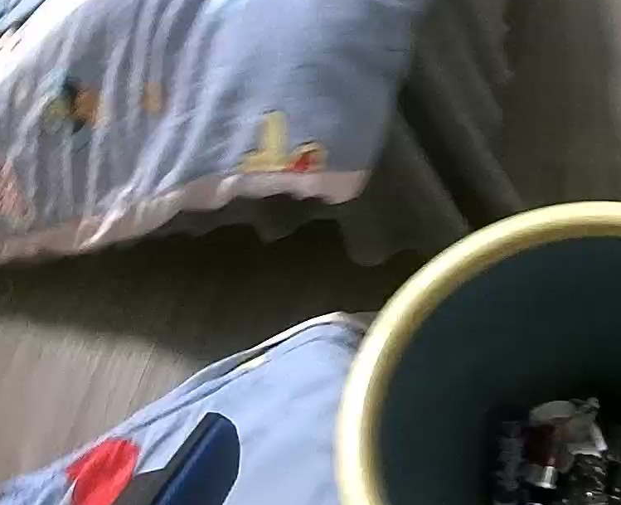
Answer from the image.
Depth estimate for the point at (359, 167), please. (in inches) 12.3 inches
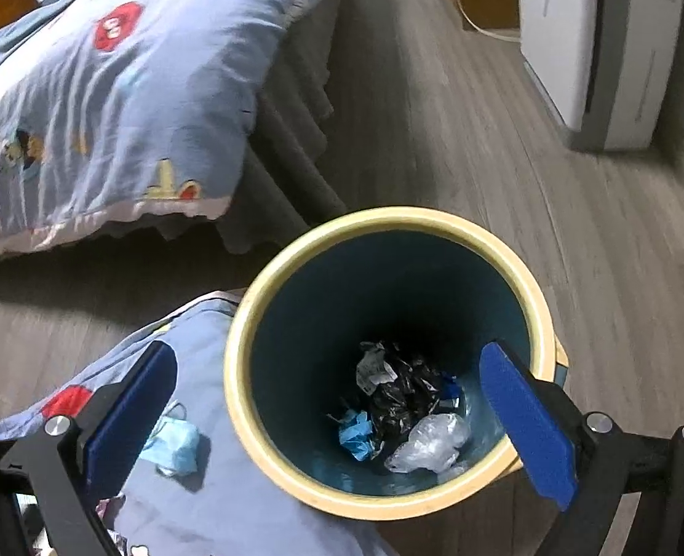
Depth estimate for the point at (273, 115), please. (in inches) 16.8 inches
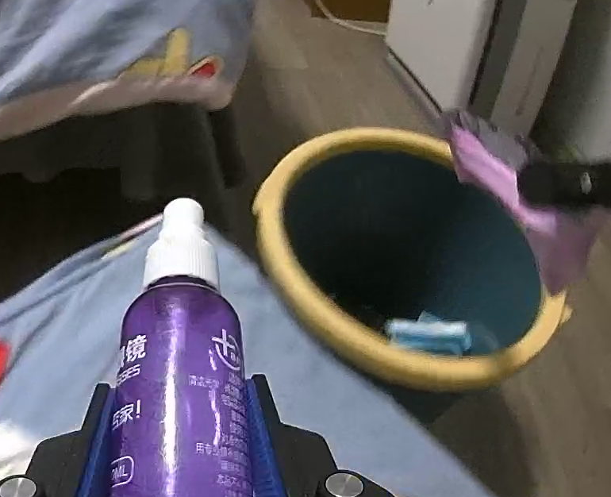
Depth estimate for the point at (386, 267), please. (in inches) 21.6 inches
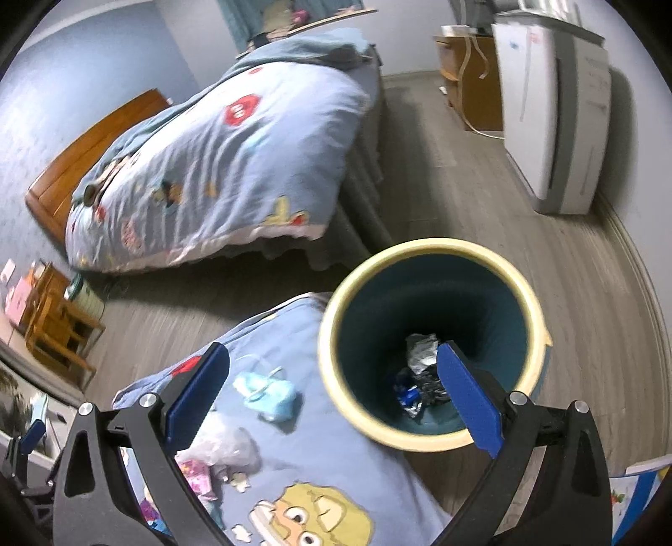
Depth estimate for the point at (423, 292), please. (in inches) 14.7 inches
